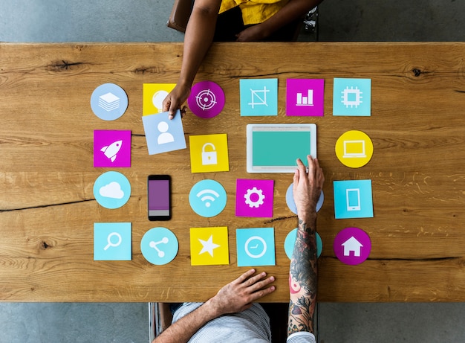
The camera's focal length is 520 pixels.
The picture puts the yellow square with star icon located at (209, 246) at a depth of 1.58 m.
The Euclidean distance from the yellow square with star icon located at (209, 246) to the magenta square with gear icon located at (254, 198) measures 0.20 m.
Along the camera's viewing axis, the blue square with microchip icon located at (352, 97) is 1.57 m out.
